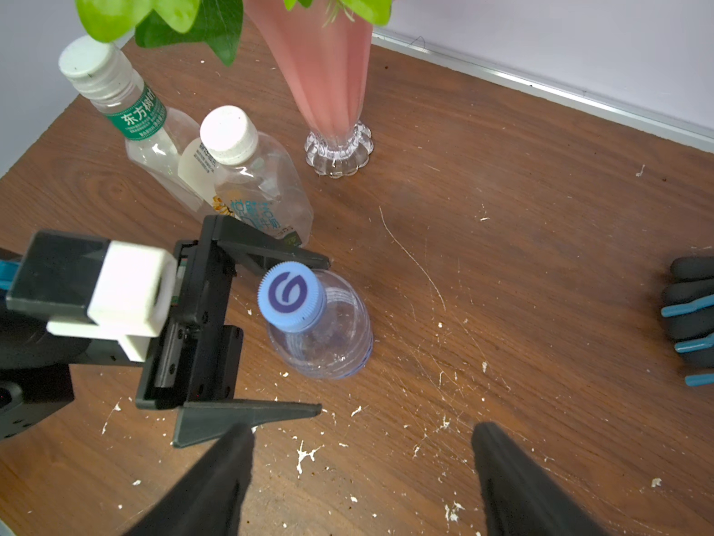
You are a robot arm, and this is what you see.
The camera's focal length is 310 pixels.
Find which of the blue cap at (290, 290) and the dark glove at (706, 276) lies farther from the camera. Reply in plain English.

The dark glove is deeper.

In this image, is the blue cap at (290, 290) narrower than 2 cm?

Nope

